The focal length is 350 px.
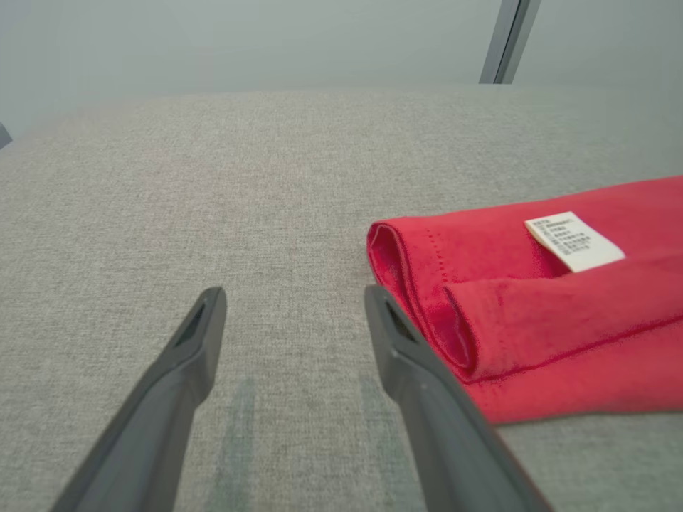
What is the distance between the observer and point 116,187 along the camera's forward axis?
22.1 cm

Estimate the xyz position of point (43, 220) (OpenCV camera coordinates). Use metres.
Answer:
(-0.185, -0.023, 0.197)

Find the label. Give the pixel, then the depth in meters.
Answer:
(573, 241), 0.157 meters

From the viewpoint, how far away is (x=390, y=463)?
0.115m

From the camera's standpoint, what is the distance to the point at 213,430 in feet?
0.387

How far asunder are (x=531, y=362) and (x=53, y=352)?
189mm

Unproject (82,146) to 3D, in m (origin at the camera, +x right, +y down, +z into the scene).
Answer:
(-0.217, -0.093, 0.273)

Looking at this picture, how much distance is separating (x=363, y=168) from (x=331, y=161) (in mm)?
24

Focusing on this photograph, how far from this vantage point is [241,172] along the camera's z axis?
0.756 ft

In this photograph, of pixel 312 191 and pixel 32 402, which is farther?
pixel 312 191

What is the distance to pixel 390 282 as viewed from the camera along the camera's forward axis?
16.0 cm

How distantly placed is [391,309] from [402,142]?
197mm

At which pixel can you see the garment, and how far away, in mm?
(595,326), 132 mm

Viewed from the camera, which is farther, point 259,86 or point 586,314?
point 259,86

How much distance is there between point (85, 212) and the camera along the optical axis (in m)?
0.201

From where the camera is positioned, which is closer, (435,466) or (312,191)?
(435,466)

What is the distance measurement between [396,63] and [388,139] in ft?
1.512

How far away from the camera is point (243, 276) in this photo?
0.165 m

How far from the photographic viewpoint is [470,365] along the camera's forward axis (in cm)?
12.1
